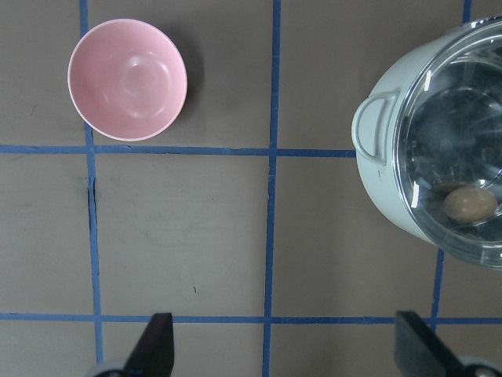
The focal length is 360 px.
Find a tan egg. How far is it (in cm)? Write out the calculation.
Location: (467, 204)
Edges: (470, 186), (470, 222)
Size in the image = 222 − 186 = 36 px
Real size ≈ 4.4 cm
Depth = focal length × real size ÷ size in the image = 360 × 4.4 ÷ 36 = 44.0 cm
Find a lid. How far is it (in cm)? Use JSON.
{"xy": [449, 135], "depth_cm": 44.7}
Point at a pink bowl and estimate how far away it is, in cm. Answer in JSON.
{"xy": [126, 70], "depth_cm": 45.5}
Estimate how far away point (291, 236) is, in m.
0.50
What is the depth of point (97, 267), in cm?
50.2
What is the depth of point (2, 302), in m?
0.51
